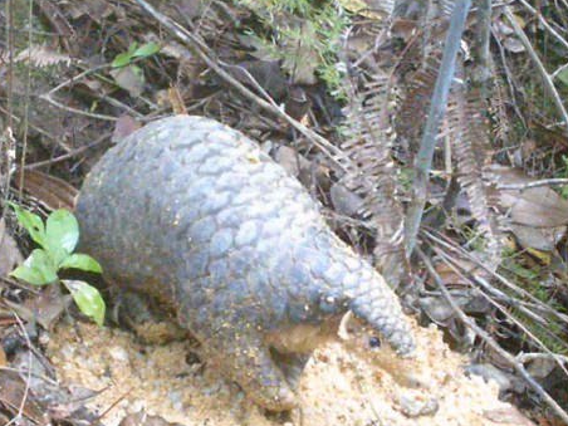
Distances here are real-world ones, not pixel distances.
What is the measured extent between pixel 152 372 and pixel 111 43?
58.3 inches

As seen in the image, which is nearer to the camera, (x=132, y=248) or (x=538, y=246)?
(x=132, y=248)

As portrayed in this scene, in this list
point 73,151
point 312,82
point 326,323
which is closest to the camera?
point 326,323

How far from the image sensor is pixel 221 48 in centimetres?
331

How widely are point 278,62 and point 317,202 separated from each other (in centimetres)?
85

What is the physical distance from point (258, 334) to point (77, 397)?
1.68ft

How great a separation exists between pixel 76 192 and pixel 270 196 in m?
0.82

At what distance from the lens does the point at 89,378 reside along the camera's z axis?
2227 millimetres

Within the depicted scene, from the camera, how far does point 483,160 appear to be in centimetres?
214

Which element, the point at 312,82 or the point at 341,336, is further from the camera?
the point at 312,82

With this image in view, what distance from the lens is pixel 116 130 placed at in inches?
111

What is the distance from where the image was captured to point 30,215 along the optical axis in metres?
2.27

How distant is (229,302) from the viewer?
6.91 ft

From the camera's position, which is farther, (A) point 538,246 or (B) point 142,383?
(A) point 538,246

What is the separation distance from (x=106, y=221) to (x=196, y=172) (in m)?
0.33

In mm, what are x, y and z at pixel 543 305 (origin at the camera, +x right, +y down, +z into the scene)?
(891, 321, 2819)

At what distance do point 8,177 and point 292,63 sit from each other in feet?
4.22

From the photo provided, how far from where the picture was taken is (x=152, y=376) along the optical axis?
7.56ft

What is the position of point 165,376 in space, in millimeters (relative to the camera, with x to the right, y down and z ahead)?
(-349, 481, 2314)

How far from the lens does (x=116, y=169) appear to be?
235 cm

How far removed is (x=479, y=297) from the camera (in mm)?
3057

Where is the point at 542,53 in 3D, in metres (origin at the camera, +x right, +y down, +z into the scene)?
(1.20, -0.74, 3.82)

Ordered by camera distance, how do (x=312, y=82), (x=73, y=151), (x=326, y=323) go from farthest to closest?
1. (x=312, y=82)
2. (x=73, y=151)
3. (x=326, y=323)
